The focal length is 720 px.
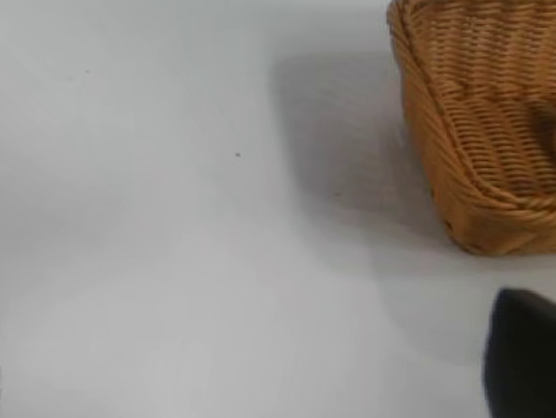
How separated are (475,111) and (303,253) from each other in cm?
17.6

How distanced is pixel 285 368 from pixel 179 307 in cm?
6.9

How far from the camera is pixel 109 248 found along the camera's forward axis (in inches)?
16.95

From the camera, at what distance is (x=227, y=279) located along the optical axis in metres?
0.428

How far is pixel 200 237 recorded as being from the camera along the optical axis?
0.444m

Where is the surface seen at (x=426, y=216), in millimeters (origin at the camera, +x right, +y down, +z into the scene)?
(96, 5, 475)

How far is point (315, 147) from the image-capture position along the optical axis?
0.501 m

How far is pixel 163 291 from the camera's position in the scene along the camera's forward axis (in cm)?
41.8

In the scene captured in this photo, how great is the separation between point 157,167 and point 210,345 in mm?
133

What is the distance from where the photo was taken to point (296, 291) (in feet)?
1.411

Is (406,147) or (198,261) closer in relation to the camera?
(198,261)

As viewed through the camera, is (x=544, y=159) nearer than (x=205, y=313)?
No

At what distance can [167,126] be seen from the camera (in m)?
0.496

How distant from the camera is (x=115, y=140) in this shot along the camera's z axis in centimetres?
48.2

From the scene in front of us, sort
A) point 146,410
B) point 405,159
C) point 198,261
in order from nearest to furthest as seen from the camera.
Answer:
point 146,410 < point 198,261 < point 405,159

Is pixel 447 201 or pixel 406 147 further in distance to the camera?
pixel 406 147

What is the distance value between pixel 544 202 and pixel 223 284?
0.597 ft

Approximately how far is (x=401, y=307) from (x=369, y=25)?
261 millimetres

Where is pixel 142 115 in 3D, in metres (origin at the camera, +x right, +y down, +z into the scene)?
(-0.096, -0.065, 0.499)

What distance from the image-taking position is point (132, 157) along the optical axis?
475 mm

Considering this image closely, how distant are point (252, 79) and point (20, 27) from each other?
0.182 metres

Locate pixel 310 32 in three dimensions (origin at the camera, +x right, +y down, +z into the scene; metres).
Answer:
(0.025, -0.141, 0.575)

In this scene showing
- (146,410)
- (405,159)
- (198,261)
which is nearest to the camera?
(146,410)
